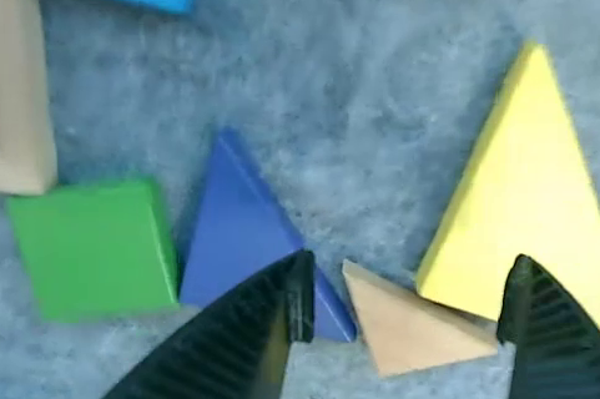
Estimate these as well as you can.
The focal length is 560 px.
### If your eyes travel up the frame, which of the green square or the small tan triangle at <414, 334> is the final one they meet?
the green square

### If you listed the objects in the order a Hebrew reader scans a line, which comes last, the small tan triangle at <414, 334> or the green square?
the green square

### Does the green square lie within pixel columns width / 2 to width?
no

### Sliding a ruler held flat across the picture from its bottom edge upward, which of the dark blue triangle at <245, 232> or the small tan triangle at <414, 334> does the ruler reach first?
the small tan triangle

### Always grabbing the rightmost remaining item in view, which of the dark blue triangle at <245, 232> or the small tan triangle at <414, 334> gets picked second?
the dark blue triangle

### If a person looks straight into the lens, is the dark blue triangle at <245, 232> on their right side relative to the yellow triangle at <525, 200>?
yes

